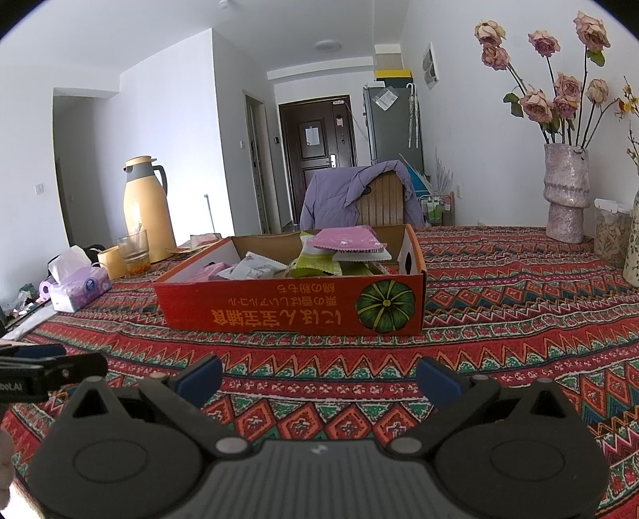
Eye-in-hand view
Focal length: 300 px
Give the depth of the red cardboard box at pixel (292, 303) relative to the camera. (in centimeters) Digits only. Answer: 30.7
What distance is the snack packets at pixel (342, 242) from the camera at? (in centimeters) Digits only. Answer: 30.9
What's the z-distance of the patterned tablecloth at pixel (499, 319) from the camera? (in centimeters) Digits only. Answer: 29.7
